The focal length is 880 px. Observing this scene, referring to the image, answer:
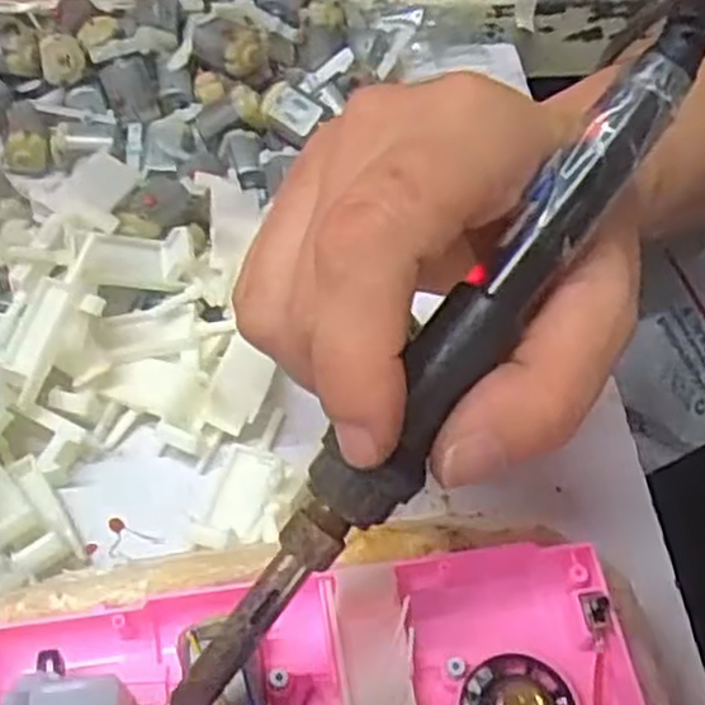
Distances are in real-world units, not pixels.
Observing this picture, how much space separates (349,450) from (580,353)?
52 mm

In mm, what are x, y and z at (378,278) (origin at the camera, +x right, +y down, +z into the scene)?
(5, -13, 156)

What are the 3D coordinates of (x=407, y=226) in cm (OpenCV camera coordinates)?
(1.0, -2.2, 15.7)

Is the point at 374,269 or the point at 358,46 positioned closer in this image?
the point at 374,269

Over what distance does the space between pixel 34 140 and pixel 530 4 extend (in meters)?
0.24

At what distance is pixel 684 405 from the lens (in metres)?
0.96

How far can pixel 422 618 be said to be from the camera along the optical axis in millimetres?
237

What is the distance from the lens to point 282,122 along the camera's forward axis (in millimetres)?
353

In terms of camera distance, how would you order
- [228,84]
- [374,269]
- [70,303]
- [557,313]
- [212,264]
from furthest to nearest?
1. [228,84]
2. [212,264]
3. [70,303]
4. [557,313]
5. [374,269]

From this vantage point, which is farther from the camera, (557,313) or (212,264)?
(212,264)

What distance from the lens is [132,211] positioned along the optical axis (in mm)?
311

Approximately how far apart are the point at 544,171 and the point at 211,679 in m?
0.13

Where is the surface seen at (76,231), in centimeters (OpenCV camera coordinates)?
(-9.3, -4.1, 29.7)

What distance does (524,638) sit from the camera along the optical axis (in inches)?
9.20

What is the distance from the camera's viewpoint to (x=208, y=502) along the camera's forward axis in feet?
0.94

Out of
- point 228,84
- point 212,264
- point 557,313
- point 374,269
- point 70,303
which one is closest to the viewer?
point 374,269

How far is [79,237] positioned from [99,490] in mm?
85

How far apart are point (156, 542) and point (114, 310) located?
8.4 centimetres

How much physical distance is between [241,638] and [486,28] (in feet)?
1.14

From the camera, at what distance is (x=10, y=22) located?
40.5 cm

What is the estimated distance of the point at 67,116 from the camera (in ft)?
1.17

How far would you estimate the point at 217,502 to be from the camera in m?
0.29

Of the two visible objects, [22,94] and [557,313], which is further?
[22,94]
